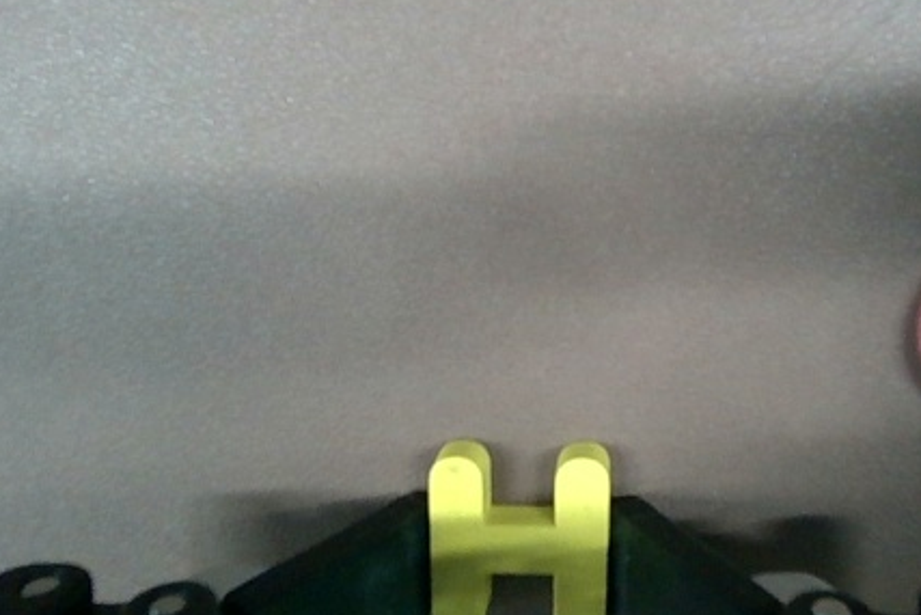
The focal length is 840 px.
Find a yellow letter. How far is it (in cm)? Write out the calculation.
Position in the image: (482, 538)
Endpoints: (432, 540), (607, 540)
Size in the image = 607 - 432 = 175 px
True size ≈ 2.7 cm
Distance from the camera = focal length · true size / size in the image = 840 · 2.7 / 175 = 13.0 cm
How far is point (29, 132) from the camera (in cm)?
13.5
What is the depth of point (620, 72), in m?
0.134
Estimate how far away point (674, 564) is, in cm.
12.1
